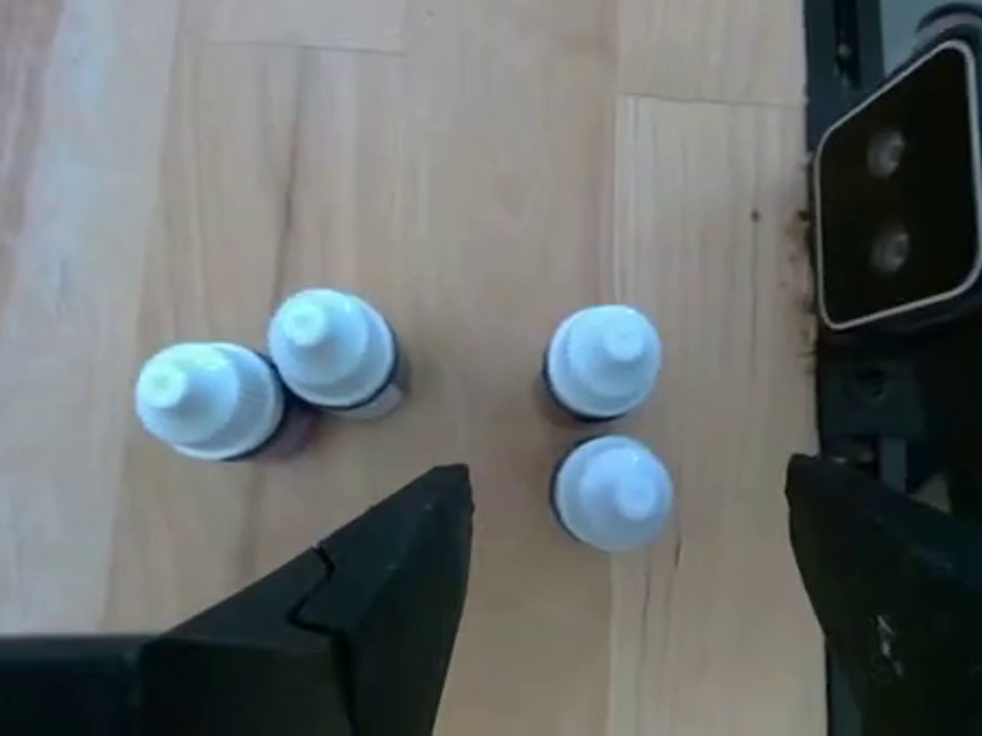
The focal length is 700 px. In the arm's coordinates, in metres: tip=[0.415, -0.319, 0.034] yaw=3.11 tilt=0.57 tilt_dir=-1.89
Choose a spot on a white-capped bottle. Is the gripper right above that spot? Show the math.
White-capped bottle: pixel (601, 370)
Going straight down, the gripper lands at: (624, 477)
Error right in the picture ≈ -0.006 m
Error up in the picture ≈ 0.015 m
Picture right, in the arm's axes = (cos(yaw), sin(yaw)) = (cos(3.11), sin(3.11)) = (-1.000, 0.032)
Picture up, in the arm's axes = (-sin(yaw), cos(yaw)) = (-0.032, -1.000)
Move = error right * picture right + error up * picture up = -0.006 * (-1.000, 0.032) + 0.015 * (-0.032, -1.000) = (0.006, -0.015) m
Target = tip + move = (0.415, -0.319) + (0.006, -0.015) = (0.421, -0.334) m
Length of the move = sqrt(0.006^2 + (-0.015)^2) = 0.016 m
Lined up (within 0.02 m)? 0.016 < 0.02, so yes
